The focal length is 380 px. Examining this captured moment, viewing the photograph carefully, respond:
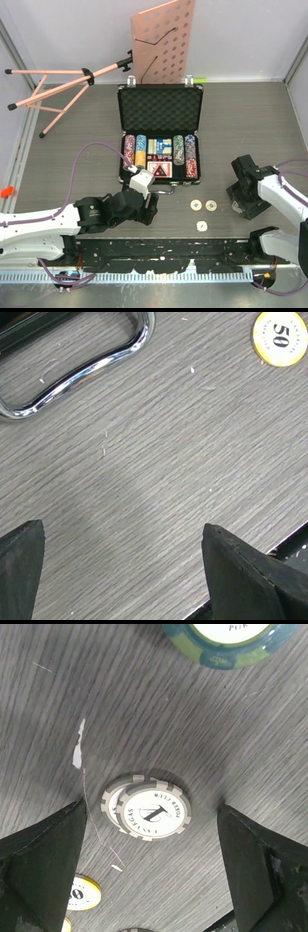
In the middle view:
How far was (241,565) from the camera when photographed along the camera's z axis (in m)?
0.099

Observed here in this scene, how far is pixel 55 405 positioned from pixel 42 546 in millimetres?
104

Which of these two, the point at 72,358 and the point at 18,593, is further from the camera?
the point at 72,358

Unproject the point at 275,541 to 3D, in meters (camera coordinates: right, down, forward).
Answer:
(0.081, 0.051, 0.254)

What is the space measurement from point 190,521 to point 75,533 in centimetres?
7.3

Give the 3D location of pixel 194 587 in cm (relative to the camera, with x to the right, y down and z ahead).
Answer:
(2.5, 7.8, 23.8)

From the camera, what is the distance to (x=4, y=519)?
0.214m

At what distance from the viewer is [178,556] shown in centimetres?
23.7

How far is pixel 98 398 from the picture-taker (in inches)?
9.11

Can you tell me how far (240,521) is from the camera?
249 mm

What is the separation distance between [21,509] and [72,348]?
0.334 feet

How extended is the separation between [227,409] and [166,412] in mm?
41

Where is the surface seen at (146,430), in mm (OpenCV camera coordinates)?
(-5, -22, 237)

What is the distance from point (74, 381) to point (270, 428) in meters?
0.132

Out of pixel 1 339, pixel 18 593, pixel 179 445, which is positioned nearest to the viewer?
pixel 18 593

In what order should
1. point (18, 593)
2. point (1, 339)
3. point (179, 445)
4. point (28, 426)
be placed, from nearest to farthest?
point (18, 593), point (1, 339), point (28, 426), point (179, 445)

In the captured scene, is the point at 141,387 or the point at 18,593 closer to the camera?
the point at 18,593

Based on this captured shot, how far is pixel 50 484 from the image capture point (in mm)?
221

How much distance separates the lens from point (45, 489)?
22.0 centimetres

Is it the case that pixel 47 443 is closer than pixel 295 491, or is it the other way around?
pixel 47 443

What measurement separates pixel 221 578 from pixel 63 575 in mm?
130

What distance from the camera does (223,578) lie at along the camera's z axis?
0.117 meters

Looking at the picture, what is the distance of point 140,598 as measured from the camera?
22.9cm
